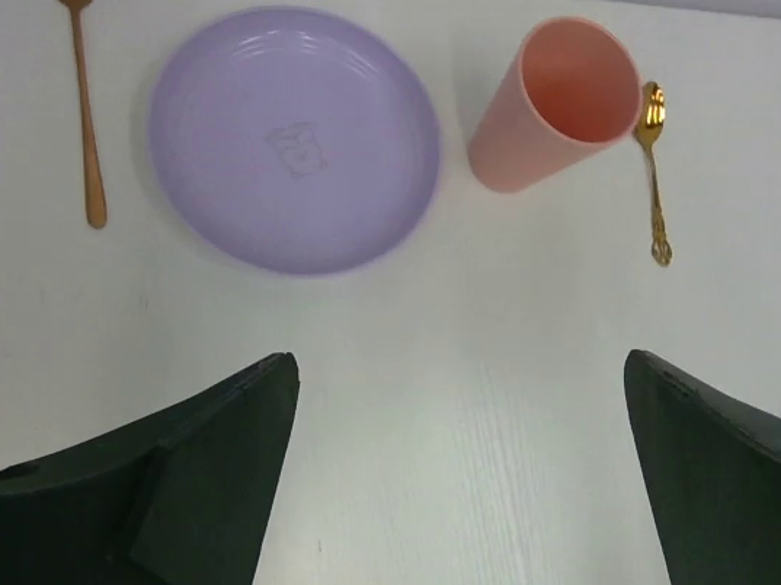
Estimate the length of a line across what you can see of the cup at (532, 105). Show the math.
True size ~ 12.1 cm
Opposite edges: (474, 134), (631, 56)
Apparent size = sqrt((631 - 474)**2 + (134 - 56)**2) = 175 px
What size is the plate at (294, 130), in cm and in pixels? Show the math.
True size ~ 20.5 cm
Opposite edges: (150, 141), (438, 141)
Apparent size = 438 - 150 = 288 px
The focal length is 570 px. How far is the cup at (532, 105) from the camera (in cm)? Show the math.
Distance = focal length * true size / apparent size = 570 * 12.1 / 175 = 39.4 cm
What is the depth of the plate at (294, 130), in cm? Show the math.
Distance = focal length * true size / apparent size = 570 * 20.5 / 288 = 40.6 cm
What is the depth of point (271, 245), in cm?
39.6
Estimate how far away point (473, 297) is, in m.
0.437
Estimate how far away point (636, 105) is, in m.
0.373
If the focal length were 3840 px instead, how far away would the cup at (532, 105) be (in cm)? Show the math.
Distance = focal length * true size / apparent size = 3840 * 12.1 / 175 = 265.5 cm
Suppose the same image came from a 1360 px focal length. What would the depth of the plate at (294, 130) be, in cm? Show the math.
Distance = focal length * true size / apparent size = 1360 * 20.5 / 288 = 96.8 cm
